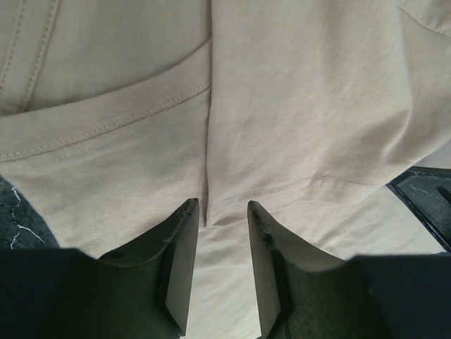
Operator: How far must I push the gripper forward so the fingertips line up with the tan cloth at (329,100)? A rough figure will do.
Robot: Approx. 3 inches.
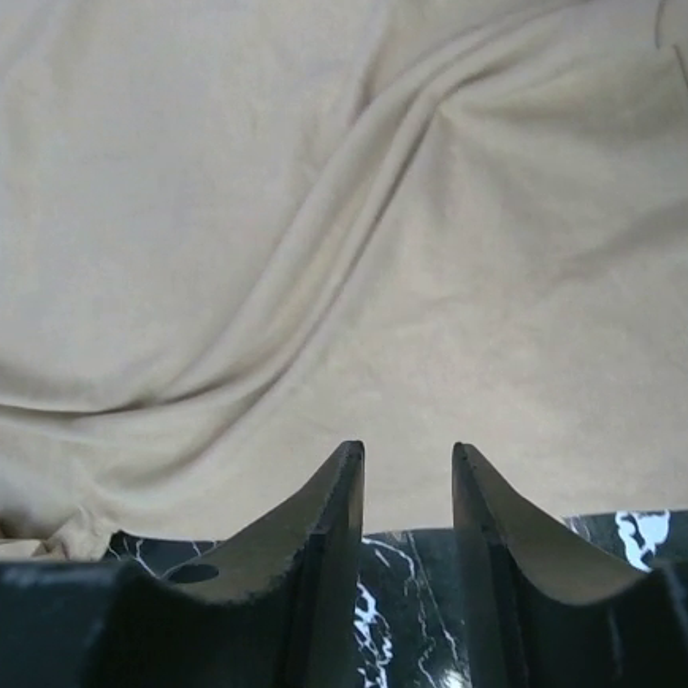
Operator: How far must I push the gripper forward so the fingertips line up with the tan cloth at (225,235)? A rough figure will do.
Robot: Approx. 7 inches.
